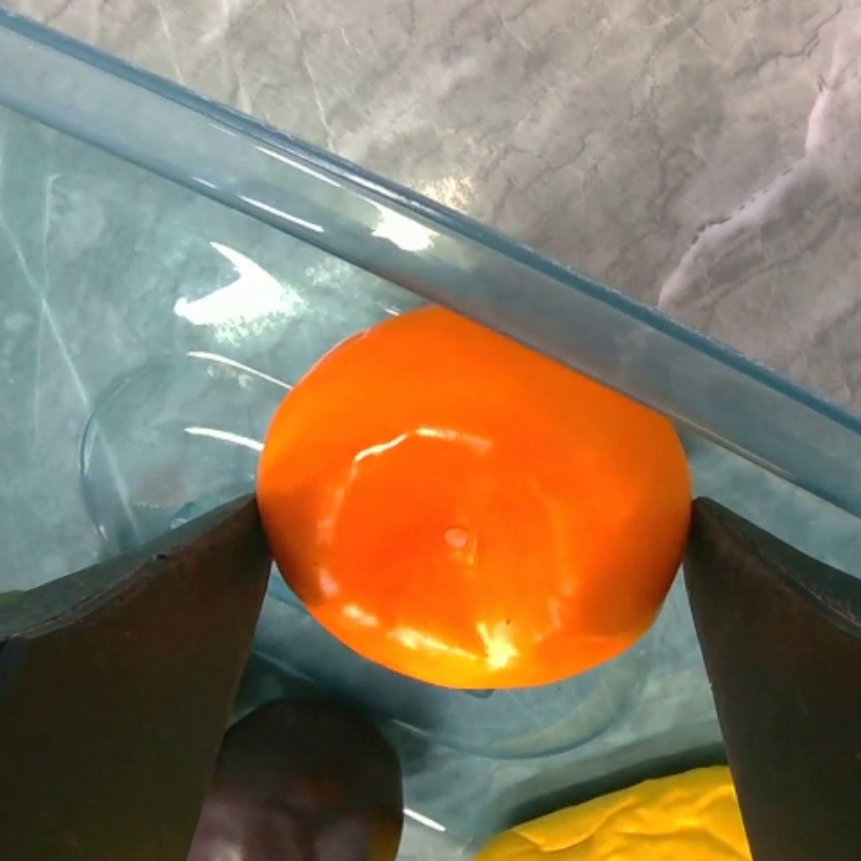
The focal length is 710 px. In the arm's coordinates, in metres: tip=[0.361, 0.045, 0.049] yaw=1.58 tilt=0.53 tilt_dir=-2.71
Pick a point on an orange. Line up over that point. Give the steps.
Orange: at (478, 510)
Going straight down, the gripper lands at: (473, 514)
Gap right in the image: about 0.009 m
Gap up in the image: about 0.017 m
Image right, in the arm's axes = (cos(yaw), sin(yaw)) = (cos(1.58), sin(1.58)) = (-0.009, 1.000)
Image up, in the arm's axes = (-sin(yaw), cos(yaw)) = (-1.000, -0.009)
Move = gap right * image right + gap up * image up = 0.009 * (-0.009, 1.000) + 0.017 * (-1.000, -0.009) = (-0.017, 0.009) m
Goal = tip + move = (0.361, 0.045) + (-0.017, 0.009) = (0.344, 0.054) m
Length of the move = sqrt((-0.017)^2 + 0.009^2) = 0.019 m
Already lined up (within 0.02 m)? 0.019 < 0.02, so yes
